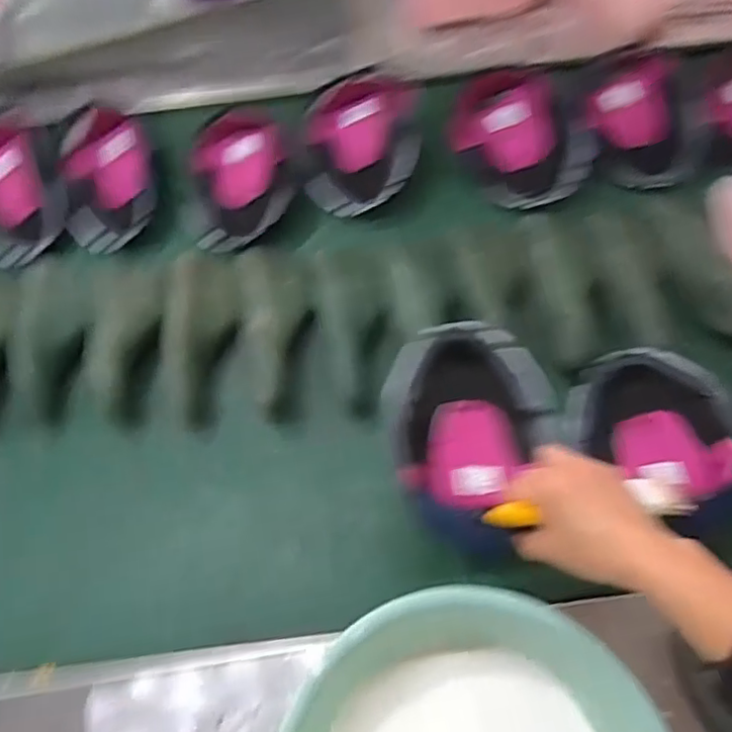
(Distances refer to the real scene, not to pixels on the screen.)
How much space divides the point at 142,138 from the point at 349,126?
0.963ft

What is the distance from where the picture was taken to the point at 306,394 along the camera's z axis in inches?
29.37

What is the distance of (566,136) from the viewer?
0.84 metres

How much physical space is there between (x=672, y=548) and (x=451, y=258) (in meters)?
0.47

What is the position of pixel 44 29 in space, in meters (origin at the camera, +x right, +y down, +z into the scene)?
(-0.548, -0.574, 1.063)

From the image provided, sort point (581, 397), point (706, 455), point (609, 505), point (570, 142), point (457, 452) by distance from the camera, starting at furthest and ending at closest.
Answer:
point (570, 142), point (581, 397), point (706, 455), point (457, 452), point (609, 505)

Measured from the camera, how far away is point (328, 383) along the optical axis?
2.441 feet

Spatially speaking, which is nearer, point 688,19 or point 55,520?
point 55,520

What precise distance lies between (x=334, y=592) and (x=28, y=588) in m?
0.33

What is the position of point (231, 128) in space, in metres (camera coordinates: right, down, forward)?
(-0.192, -0.337, 0.886)

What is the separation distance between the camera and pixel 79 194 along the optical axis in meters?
0.88

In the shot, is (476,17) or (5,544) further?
(476,17)

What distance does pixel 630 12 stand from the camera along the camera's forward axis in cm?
89.5

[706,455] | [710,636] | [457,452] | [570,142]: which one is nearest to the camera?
[710,636]

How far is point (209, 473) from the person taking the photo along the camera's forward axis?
2.359 ft

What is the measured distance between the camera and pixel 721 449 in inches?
25.01

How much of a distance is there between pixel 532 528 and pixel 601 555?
5.7cm

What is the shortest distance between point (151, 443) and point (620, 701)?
1.769 feet

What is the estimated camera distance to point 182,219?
86.2 centimetres

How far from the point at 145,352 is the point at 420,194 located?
43.1 cm

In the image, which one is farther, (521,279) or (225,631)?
(521,279)

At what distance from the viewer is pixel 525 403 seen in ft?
2.01

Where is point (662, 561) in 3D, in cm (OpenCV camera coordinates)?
(19.3, 12.7, 40.4)
